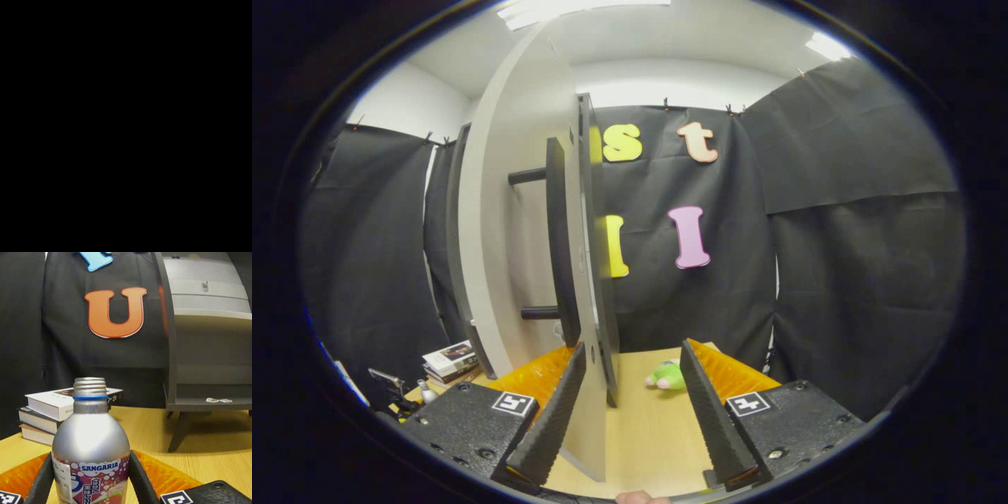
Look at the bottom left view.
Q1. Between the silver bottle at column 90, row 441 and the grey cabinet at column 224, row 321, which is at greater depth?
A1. The grey cabinet, I'd say.

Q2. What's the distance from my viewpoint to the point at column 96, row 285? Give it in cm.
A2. 78.9 centimetres.

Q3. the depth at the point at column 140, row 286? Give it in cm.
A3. The depth is 74.4 centimetres.

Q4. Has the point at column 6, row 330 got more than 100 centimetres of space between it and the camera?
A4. No

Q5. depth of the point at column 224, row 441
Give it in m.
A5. 0.412 metres, roughly.

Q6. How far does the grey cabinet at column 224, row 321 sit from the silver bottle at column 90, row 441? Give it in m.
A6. The distance is about 0.373 metres.

